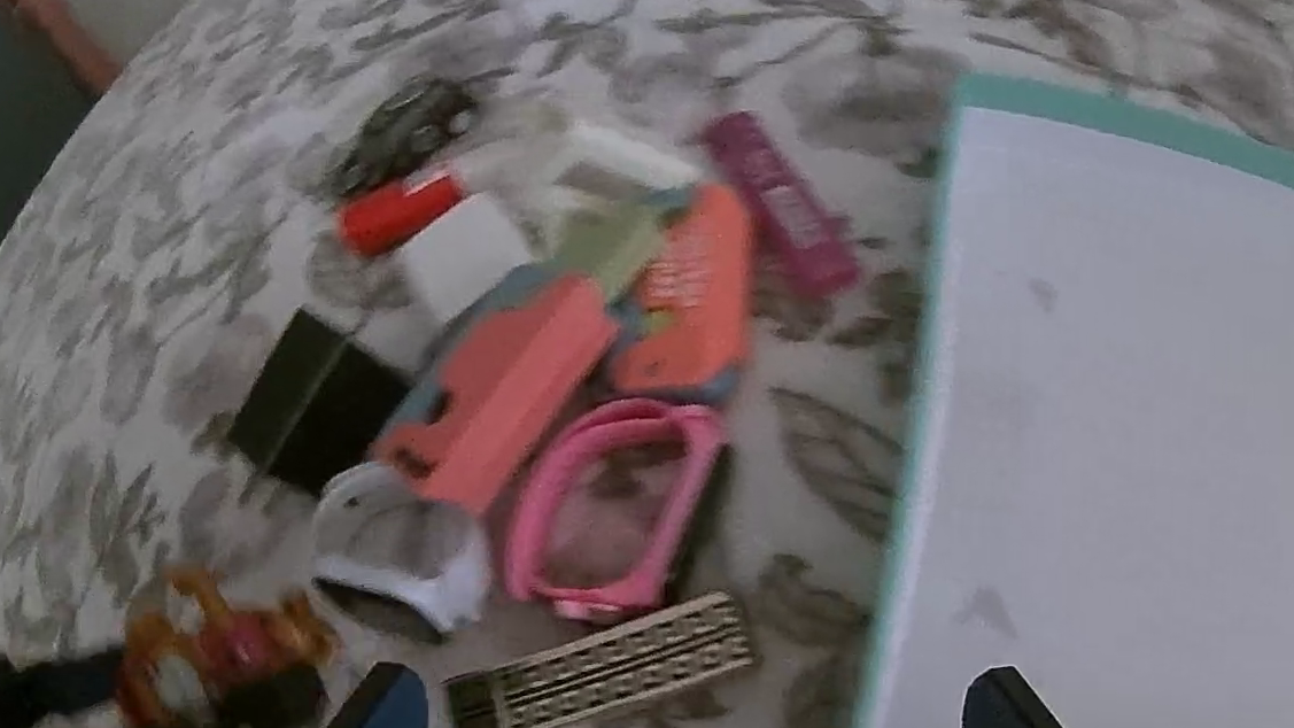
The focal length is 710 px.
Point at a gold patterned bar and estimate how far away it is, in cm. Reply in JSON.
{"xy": [609, 672], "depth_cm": 16.6}
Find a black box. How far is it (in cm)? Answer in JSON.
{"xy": [322, 396], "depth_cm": 19.1}
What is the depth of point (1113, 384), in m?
0.172
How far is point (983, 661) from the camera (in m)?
0.157
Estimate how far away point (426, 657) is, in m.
0.189
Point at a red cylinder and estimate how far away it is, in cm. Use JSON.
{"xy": [396, 213], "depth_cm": 23.6}
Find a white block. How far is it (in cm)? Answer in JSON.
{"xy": [459, 258], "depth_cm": 20.6}
